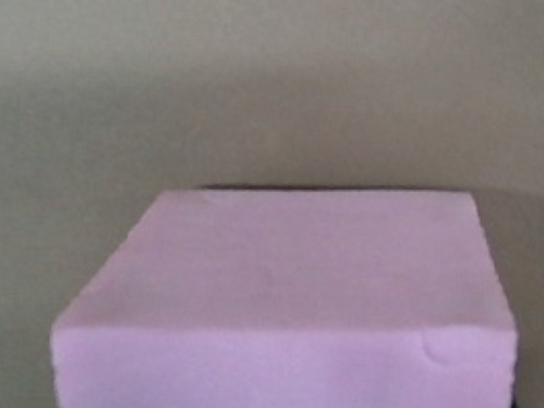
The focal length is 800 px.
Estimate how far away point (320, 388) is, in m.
0.106
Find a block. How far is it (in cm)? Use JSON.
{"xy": [283, 365], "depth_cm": 10.5}
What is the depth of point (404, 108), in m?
0.162
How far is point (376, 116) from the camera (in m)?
0.162
